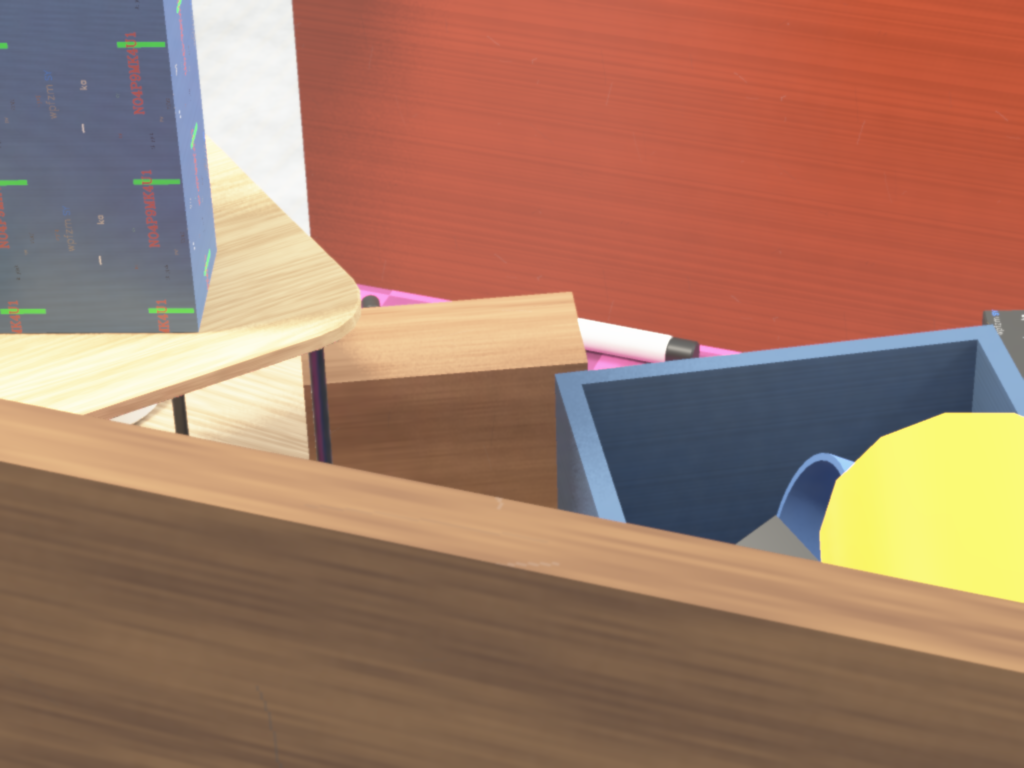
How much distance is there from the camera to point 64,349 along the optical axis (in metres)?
1.122

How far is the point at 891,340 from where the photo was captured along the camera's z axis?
1.254m

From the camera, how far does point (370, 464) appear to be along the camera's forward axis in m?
1.324

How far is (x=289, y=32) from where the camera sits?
3.235 meters

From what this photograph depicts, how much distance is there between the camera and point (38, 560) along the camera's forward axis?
586mm

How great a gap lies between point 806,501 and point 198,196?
29.1 cm

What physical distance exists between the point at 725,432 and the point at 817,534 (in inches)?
2.99

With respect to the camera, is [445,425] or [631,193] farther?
[631,193]

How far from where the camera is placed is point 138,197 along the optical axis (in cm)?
109.3

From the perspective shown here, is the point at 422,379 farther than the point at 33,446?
Yes

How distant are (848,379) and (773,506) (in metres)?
0.074

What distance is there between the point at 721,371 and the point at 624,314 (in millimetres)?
587

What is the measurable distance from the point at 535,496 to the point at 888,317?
0.478m

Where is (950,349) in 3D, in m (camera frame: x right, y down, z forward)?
(0.196, -0.015, 1.254)

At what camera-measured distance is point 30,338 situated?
1.129 meters

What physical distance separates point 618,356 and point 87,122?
1.493ft

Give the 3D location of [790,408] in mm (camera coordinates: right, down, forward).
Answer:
(125, 11, 1258)

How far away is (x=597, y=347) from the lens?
57.51 inches

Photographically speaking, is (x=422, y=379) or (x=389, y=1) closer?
(x=422, y=379)

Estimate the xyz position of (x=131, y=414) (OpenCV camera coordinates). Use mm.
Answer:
(-192, 15, 1415)

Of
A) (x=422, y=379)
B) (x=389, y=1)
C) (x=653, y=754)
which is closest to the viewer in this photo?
(x=653, y=754)

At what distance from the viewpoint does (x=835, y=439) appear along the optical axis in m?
1.272

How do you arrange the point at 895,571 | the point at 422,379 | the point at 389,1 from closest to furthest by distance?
1. the point at 895,571
2. the point at 422,379
3. the point at 389,1
